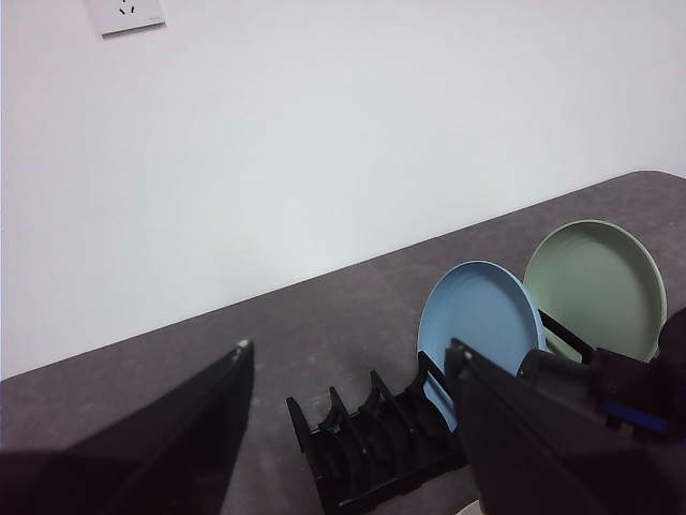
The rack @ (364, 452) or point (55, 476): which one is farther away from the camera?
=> the rack @ (364, 452)
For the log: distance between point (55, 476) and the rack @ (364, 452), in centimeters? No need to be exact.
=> roughly 50 cm
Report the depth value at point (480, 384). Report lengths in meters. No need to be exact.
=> roughly 0.11 m
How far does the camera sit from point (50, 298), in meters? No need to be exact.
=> roughly 0.78 m
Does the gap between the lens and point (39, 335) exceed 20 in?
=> yes
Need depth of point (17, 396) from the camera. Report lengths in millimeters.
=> roughly 762 mm
